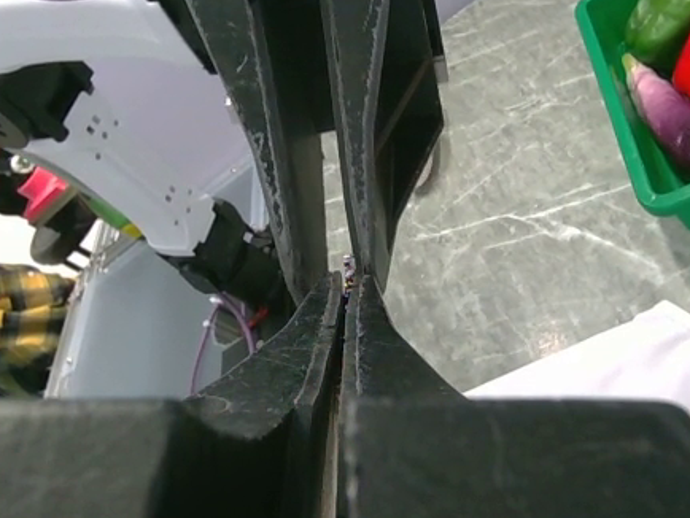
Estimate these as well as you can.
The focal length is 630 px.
| extra depth of the point at (520, 288) over the point at (347, 148) | 36 cm. |
| the point at (42, 178) camera distance | 152 cm. |
| viewer distance to the point at (221, 196) | 97 cm. |
| distance from camera to the point at (581, 215) | 51 cm. |
| depth reading for the point at (542, 124) | 58 cm. |
| the point at (193, 129) depth from viewpoint | 94 cm. |
| Euclidean the point at (193, 129)–the point at (520, 288) | 61 cm. |
